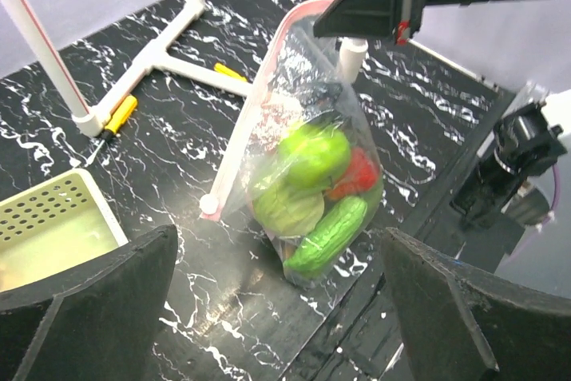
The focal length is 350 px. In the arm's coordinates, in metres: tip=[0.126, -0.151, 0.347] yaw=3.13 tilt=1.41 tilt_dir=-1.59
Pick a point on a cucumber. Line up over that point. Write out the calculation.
Cucumber: at (327, 240)
Where the gripper would land: (255, 339)
Offset right in the picture: about 0.077 m
Offset up in the picture: about 0.095 m
Picture right, in the arm's axes = (cos(yaw), sin(yaw)) = (cos(3.13), sin(3.13)) = (-1.000, 0.012)
Picture up, in the arm's axes = (-sin(yaw), cos(yaw)) = (-0.012, -1.000)
Move = offset right * picture right + offset up * picture up = 0.077 * (-1.000, 0.012) + 0.095 * (-0.012, -1.000) = (-0.078, -0.094) m
Goal = tip + move = (0.126, -0.151) + (-0.078, -0.094) = (0.048, -0.245) m
Length of the move = sqrt((-0.078)^2 + (-0.094)^2) = 0.122 m
Lined up already (within 0.02 m)? 0.122 >= 0.02, so no
